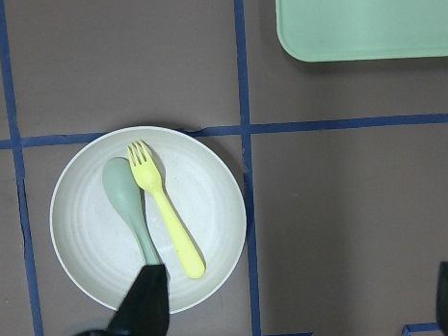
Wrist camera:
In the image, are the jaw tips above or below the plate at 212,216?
The jaw tips appear below the plate at 212,216 in the image.
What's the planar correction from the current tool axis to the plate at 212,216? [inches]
It's 3.1 in left and 3.2 in down in the gripper's frame.
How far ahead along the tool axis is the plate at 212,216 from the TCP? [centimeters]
Something like 31.4 cm.
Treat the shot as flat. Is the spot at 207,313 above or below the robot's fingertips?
The spot at 207,313 appears below the robot's fingertips in the shot.
